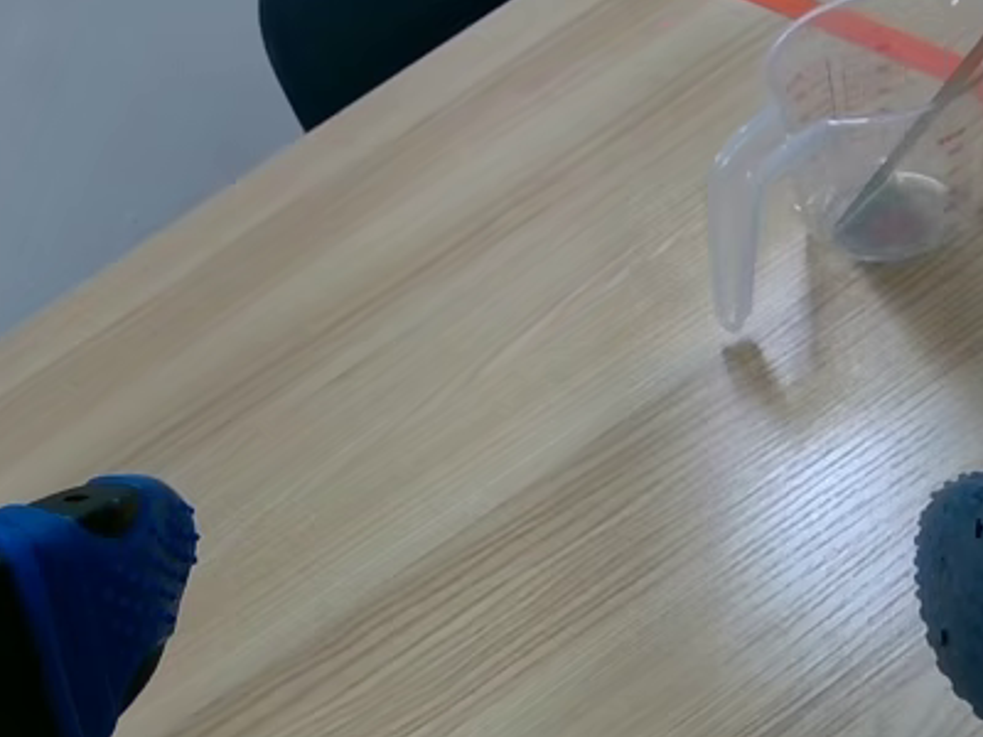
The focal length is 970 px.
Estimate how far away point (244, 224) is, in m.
0.65
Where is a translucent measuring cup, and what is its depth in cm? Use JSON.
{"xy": [856, 67], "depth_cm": 41.6}
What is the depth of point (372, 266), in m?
0.56
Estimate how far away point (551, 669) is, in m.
0.36
